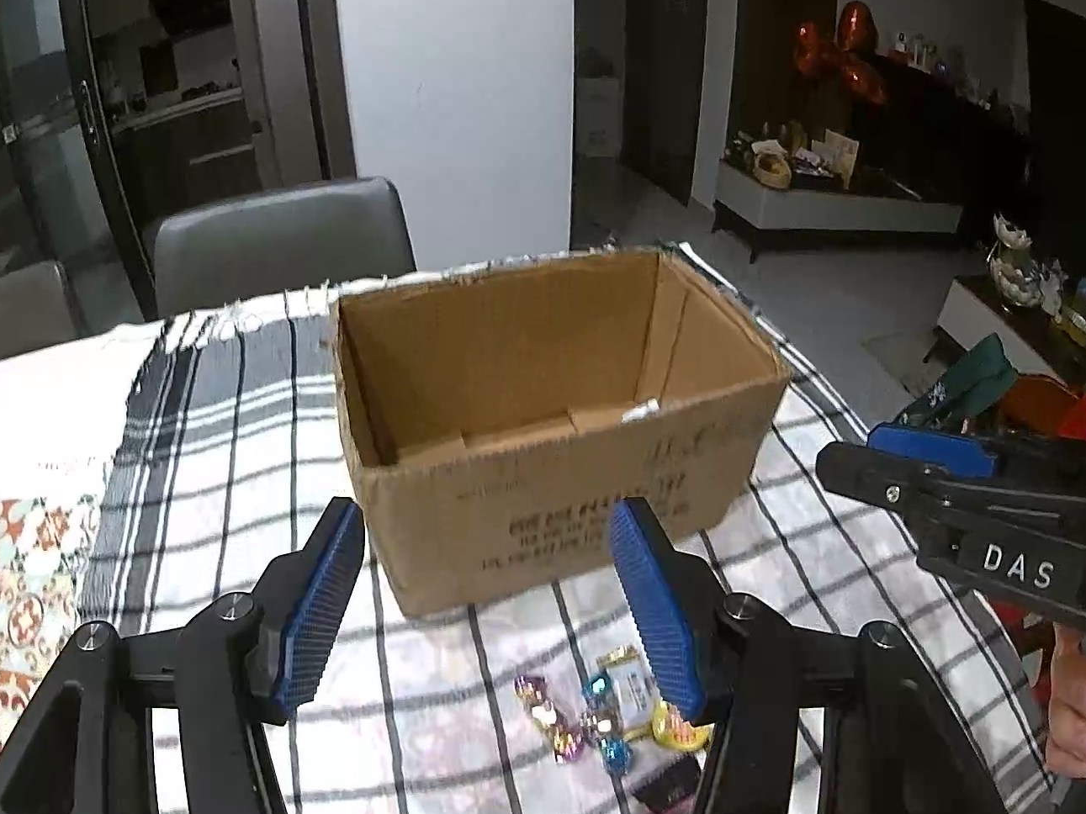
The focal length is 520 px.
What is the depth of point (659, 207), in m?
2.672
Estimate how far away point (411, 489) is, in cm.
21.2
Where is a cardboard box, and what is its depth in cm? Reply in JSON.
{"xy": [490, 389], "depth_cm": 38.5}
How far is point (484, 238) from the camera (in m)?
1.466
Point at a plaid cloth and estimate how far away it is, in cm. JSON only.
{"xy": [415, 773], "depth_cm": 22.3}
